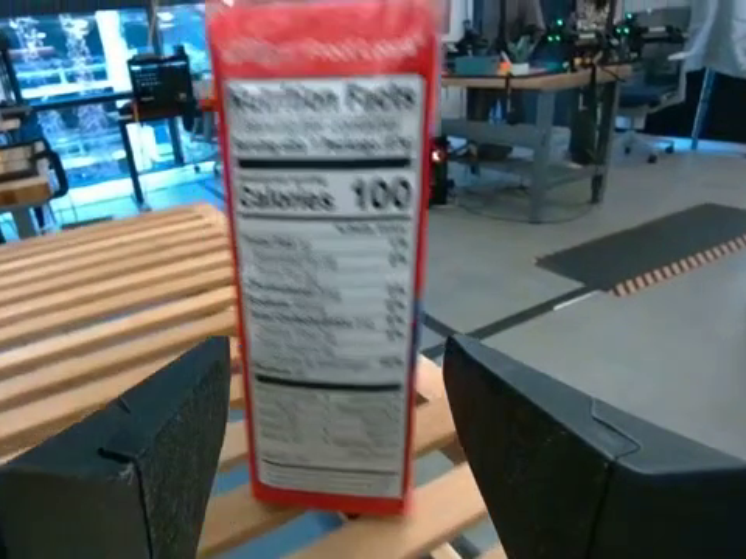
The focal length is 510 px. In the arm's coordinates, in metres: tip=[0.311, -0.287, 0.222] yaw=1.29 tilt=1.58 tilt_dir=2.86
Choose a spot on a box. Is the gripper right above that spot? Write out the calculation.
Box: pixel (324, 250)
Where the gripper would land: (350, 363)
Error right in the picture ≈ -0.004 m
Error up in the picture ≈ 0.001 m
Picture right, in the arm's axes = (cos(yaw), sin(yaw)) = (cos(1.29), sin(1.29)) = (0.277, 0.961)
Picture up, in the arm's axes = (-sin(yaw), cos(yaw)) = (-0.961, 0.277)
Move = error right * picture right + error up * picture up = -0.004 * (0.277, 0.961) + 0.001 * (-0.961, 0.277) = (-0.002, -0.004) m
Target = tip + move = (0.311, -0.287) + (-0.002, -0.004) = (0.309, -0.291) m
Length of the move = sqrt((-0.002)^2 + (-0.004)^2) = 0.004 m
Lined up (within 0.02 m)? 0.004 < 0.02, so yes
